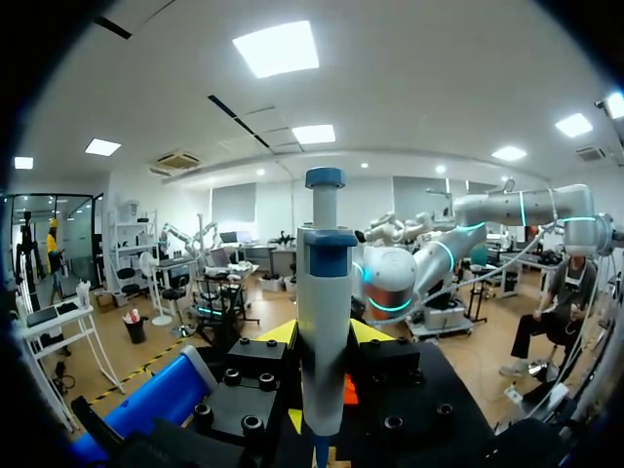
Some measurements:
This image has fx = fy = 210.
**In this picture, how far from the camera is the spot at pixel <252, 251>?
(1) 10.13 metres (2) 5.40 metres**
(2) 5.40 metres

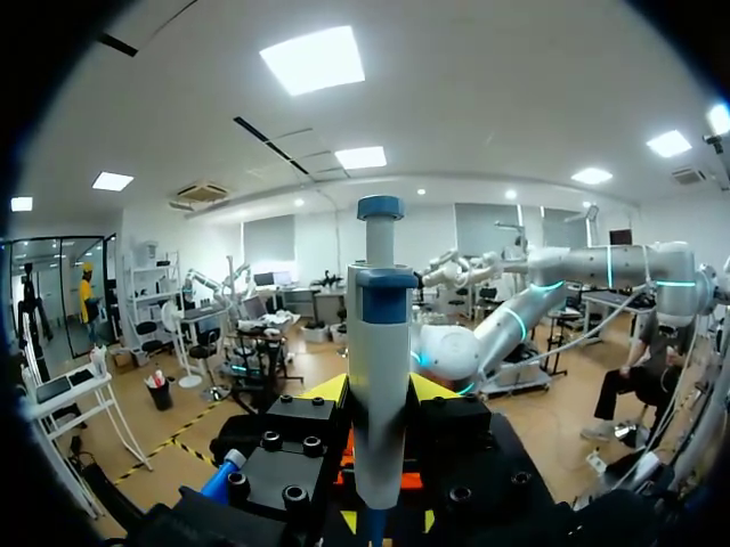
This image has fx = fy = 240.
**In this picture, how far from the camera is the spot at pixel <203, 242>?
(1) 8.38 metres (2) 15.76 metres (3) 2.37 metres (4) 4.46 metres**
(4) 4.46 metres

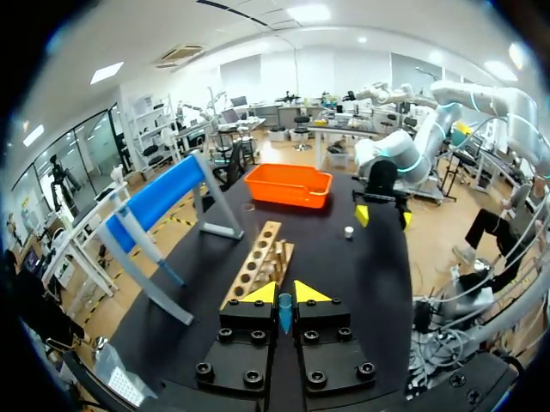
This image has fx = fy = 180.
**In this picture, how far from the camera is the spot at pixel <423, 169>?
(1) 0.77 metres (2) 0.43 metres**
(2) 0.43 metres

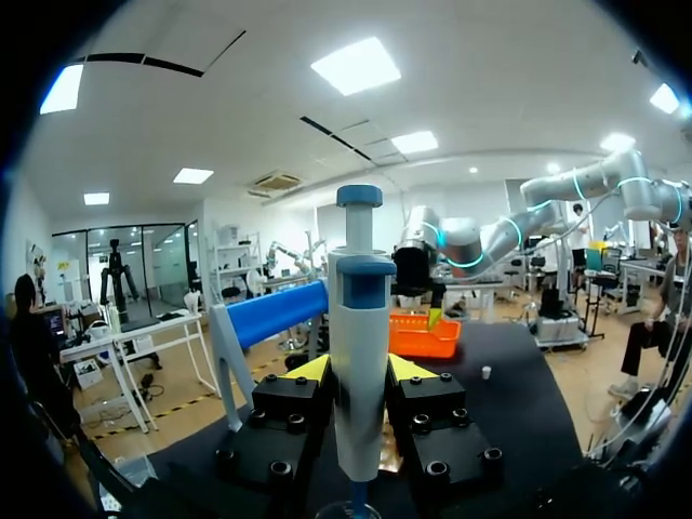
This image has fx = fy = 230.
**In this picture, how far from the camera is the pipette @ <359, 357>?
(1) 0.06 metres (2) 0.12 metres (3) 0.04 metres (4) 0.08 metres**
(4) 0.08 metres

